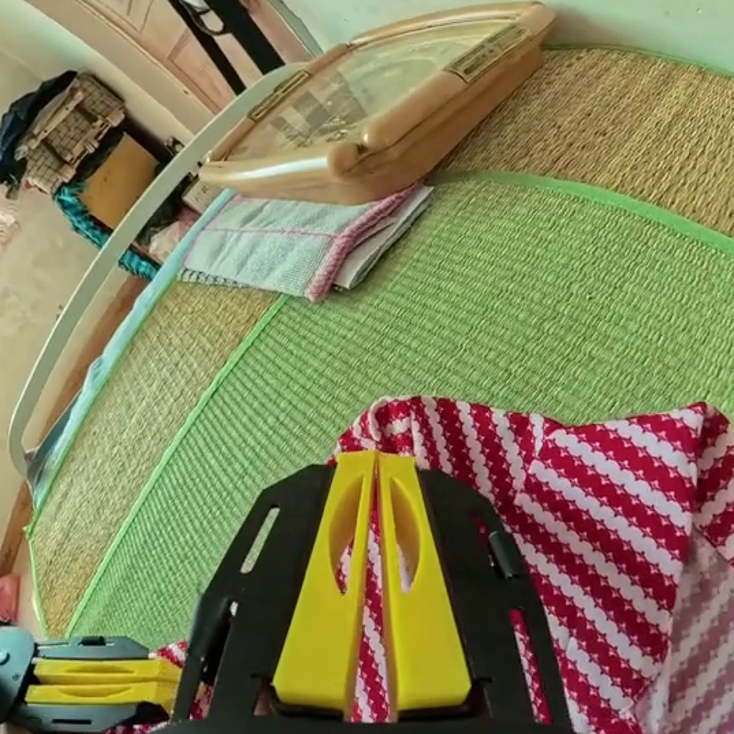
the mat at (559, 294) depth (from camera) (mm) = 200
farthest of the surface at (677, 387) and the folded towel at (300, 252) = folded towel at (300, 252)
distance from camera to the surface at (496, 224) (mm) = 250
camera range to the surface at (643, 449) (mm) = 121
